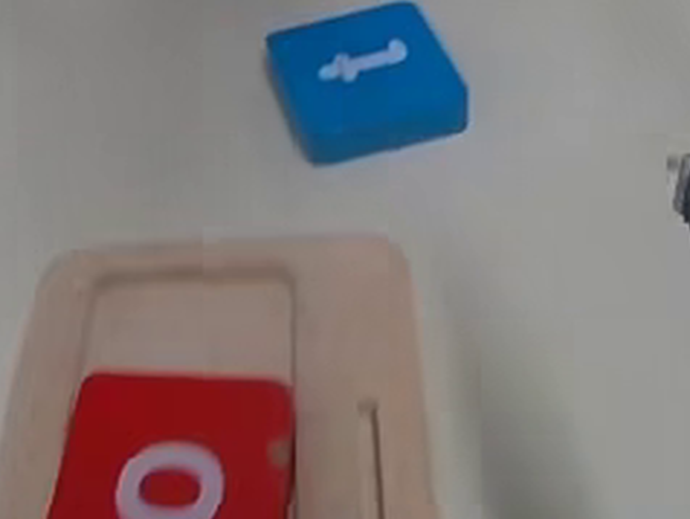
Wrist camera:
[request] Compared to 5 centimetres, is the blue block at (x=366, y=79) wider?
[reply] No.
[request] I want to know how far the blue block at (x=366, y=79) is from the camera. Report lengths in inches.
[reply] 8.4 inches, roughly.
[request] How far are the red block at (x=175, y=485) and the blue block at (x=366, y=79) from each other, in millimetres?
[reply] About 91 millimetres, straight-line.
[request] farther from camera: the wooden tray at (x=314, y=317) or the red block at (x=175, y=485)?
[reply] Probably the wooden tray.
